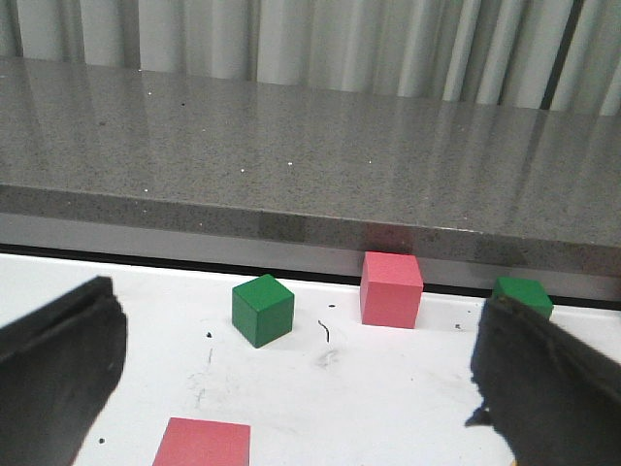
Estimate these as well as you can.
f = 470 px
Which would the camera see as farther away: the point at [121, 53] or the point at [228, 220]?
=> The point at [121, 53]
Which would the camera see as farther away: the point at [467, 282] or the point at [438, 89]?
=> The point at [438, 89]
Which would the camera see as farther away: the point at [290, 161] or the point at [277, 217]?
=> The point at [290, 161]
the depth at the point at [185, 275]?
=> 0.589 metres
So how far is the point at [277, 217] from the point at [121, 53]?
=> 0.788 metres
